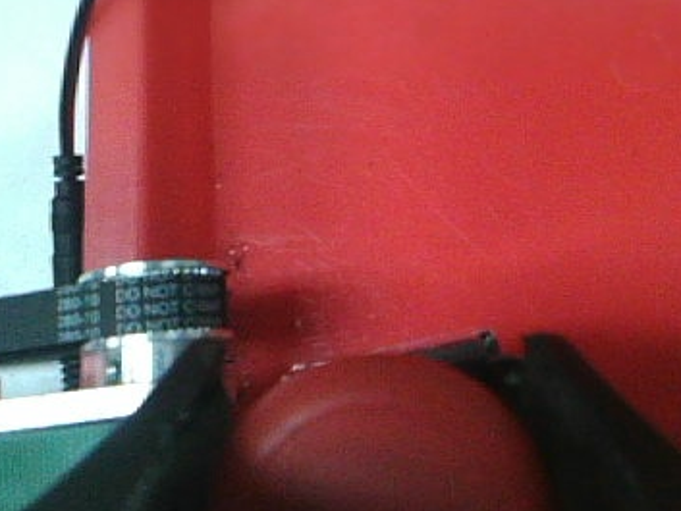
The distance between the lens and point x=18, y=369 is 179 mm.
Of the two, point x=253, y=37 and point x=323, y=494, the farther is point x=253, y=37.
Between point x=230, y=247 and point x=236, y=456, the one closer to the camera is point x=236, y=456.
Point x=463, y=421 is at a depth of 103 mm.
